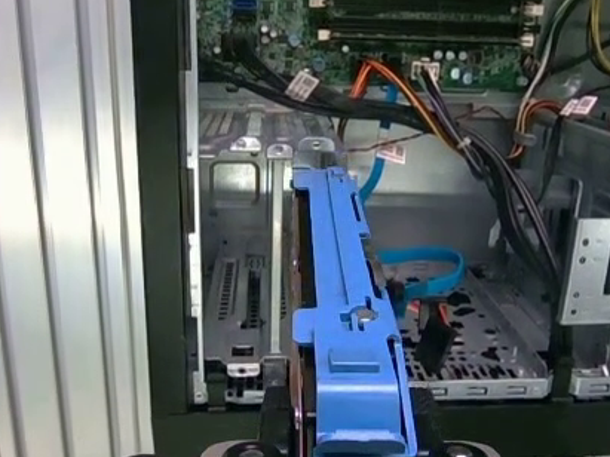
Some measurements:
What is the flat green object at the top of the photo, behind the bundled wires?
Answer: A circuit board.
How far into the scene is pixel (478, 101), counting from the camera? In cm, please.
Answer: 43.4 centimetres
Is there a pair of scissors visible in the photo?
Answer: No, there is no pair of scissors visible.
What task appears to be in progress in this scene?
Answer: A gripper appears to be installing or removing a component in an open metal chassis.
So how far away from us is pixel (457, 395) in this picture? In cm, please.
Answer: 32.5 centimetres
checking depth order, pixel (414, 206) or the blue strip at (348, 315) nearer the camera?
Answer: the blue strip at (348, 315)
